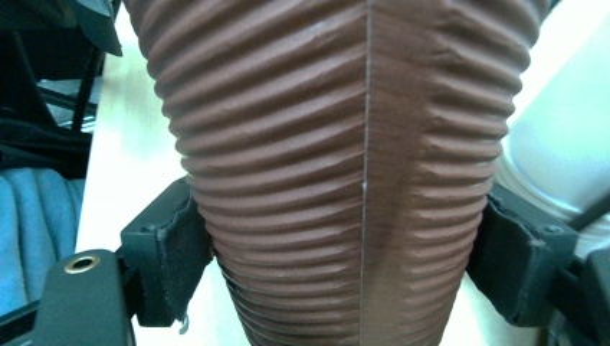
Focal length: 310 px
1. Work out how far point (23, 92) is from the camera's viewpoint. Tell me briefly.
The distance between the lens and point (23, 92) is 33.5 centimetres.
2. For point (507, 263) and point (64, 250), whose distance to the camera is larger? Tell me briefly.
Depth comparison of point (507, 263) and point (64, 250): the farther is point (64, 250).
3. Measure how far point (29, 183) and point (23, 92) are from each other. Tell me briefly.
Measured point to point, point (29, 183) and point (23, 92) are 15.8 centimetres apart.
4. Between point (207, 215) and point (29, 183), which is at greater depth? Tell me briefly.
For point (207, 215) versus point (29, 183), the deeper object is point (29, 183).
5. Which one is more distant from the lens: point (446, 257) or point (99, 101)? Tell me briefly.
Comparing point (446, 257) with point (99, 101), the object at greater depth is point (99, 101).
